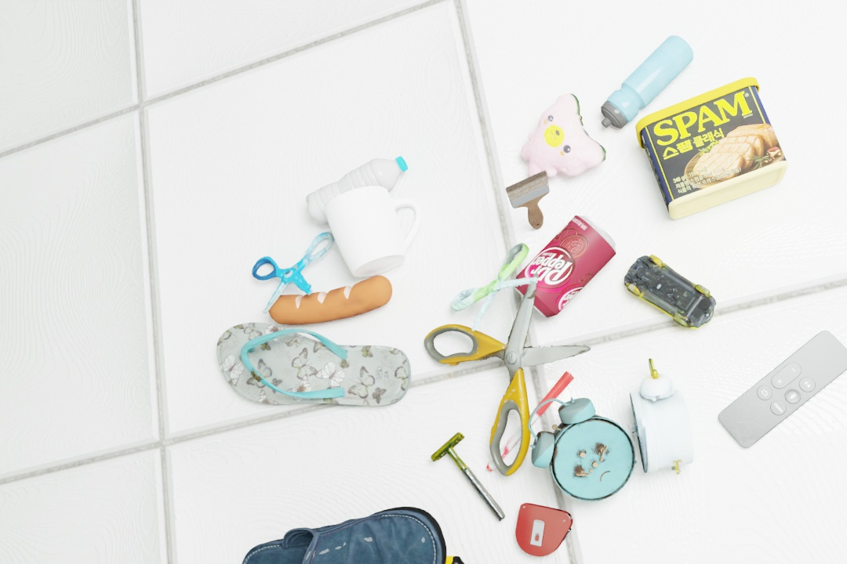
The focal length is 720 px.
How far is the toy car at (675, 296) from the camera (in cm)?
78.7
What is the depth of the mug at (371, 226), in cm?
88.0
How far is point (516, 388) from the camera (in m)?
0.789
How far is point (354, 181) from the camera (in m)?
0.889
